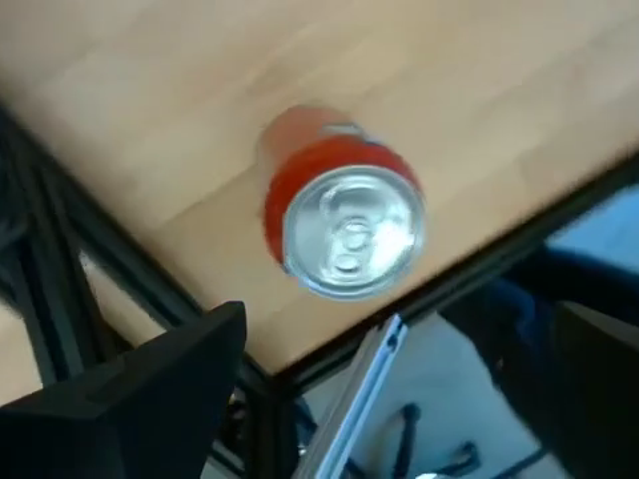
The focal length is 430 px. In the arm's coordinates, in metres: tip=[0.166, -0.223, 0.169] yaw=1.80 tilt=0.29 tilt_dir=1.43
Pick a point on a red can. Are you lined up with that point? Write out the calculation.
Red can: pixel (341, 218)
Where the gripper would land: (342, 231)
Offset right in the picture ≈ -0.001 m
Offset up in the picture ≈ 0.005 m
Picture right, in the arm's axes = (cos(yaw), sin(yaw)) = (cos(1.80), sin(1.80)) = (-0.227, 0.974)
Picture up, in the arm's axes = (-sin(yaw), cos(yaw)) = (-0.974, -0.227)
Move = offset right × picture right + offset up × picture up = -0.001 × (-0.227, 0.974) + 0.005 × (-0.974, -0.227) = (-0.005, -0.002) m
Target = tip + move = (0.166, -0.223) + (-0.005, -0.002) = (0.161, -0.225) m
Distance to move = √((-0.005)² + (-0.002)²) = 0.005 m
Lined up (within 0.02 m)? 0.005 < 0.02, so yes
